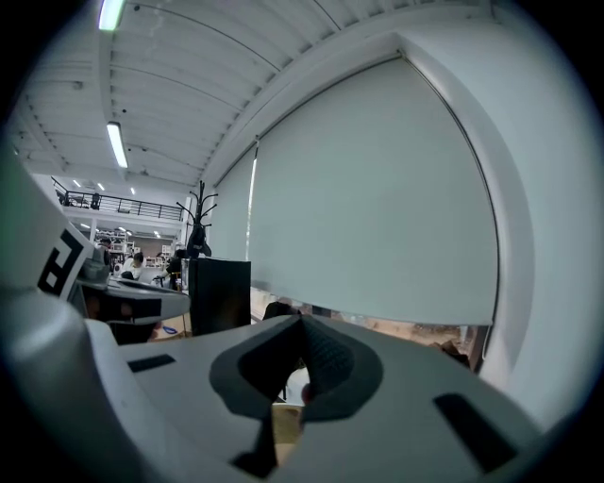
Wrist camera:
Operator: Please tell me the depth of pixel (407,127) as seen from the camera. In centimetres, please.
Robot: It's roughly 54.2 cm from the lens.
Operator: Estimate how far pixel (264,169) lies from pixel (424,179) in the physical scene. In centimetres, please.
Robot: Roughly 136.5 cm.
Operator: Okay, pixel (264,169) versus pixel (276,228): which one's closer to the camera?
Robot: Pixel (276,228), by the look of it.
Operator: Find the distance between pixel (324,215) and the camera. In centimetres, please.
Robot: Looks like 83.9 cm.
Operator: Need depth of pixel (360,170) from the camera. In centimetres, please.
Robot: About 71.1 cm from the camera.
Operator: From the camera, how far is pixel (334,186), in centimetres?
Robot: Pixel (334,186) sits about 81.2 cm away.
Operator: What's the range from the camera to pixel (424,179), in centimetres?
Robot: 50.5 cm from the camera.
